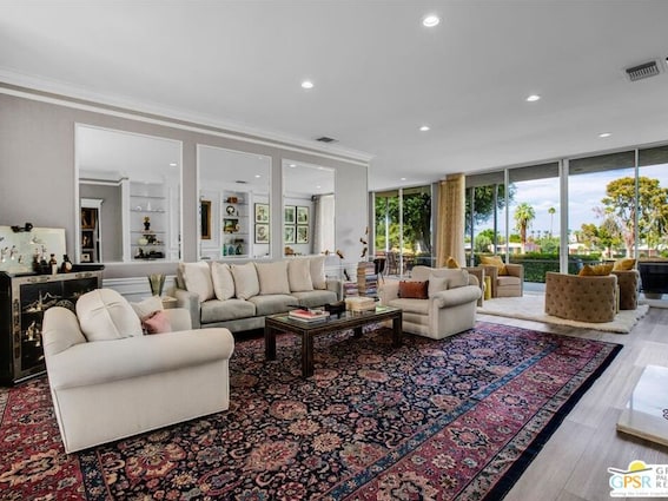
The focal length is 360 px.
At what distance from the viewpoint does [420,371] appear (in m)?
3.17

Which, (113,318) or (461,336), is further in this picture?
(461,336)

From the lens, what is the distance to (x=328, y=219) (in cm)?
656

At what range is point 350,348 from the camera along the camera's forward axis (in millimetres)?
3879

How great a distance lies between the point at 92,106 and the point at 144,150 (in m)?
0.67

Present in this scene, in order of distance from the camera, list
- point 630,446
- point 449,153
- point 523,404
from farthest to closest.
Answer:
point 449,153, point 523,404, point 630,446

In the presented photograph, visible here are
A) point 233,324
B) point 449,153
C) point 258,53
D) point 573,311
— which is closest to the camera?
point 258,53

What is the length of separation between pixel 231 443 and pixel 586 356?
3.45 meters

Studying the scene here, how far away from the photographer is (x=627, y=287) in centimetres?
581

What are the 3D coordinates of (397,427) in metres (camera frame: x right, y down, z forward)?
(0.40, 1.10, 2.25)

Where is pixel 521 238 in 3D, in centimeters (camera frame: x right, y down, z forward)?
(422, -27, 809)

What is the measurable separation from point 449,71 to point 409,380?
2902mm

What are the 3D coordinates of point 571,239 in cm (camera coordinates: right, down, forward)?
(485, -22, 730)

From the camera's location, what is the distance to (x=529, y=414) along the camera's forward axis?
241 centimetres

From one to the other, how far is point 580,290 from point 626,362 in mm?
1839

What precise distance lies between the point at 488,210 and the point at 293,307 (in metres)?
6.27

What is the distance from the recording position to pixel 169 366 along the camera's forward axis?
2.15m

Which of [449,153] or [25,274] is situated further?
[449,153]

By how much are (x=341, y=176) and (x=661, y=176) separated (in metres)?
5.67

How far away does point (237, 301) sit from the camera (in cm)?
435

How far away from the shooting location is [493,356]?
359cm

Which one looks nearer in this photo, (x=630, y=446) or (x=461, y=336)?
(x=630, y=446)

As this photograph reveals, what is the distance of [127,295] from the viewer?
432 cm
